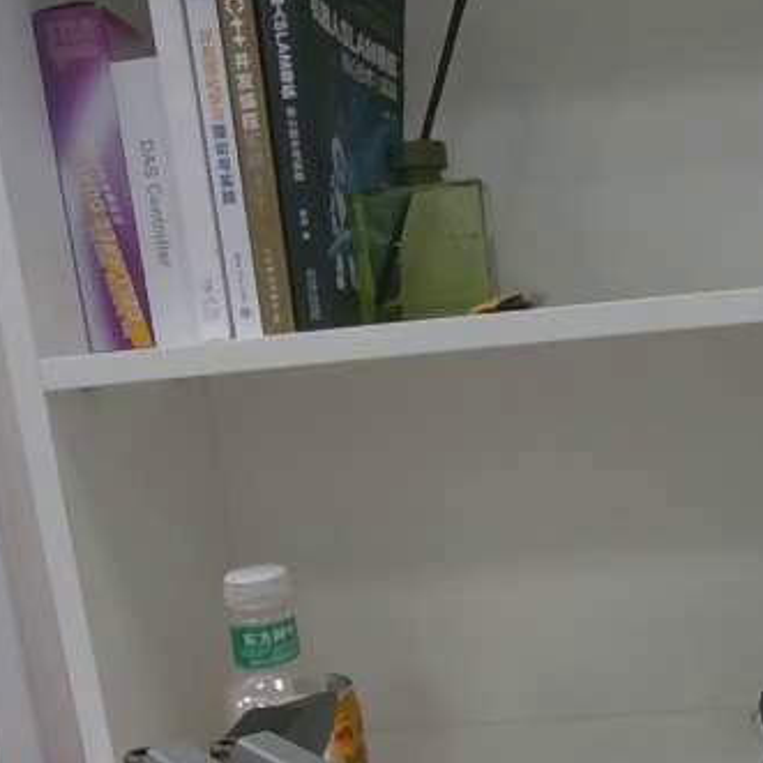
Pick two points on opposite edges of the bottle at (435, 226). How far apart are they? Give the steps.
Real span ~ 8.9 cm
Endpoints: (355, 234), (488, 222)
Span in the image = sqrt((488 - 355)**2 + (234 - 222)**2) = 134 px
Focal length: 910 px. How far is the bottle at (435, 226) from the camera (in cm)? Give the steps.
Depth = focal length * real span / span in the image = 910 * 8.9 / 134 = 60.4 cm
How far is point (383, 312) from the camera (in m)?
0.61
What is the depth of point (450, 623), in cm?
78.2
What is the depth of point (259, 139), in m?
0.53
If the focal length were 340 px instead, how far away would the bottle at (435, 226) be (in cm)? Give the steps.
Depth = focal length * real span / span in the image = 340 * 8.9 / 134 = 22.6 cm
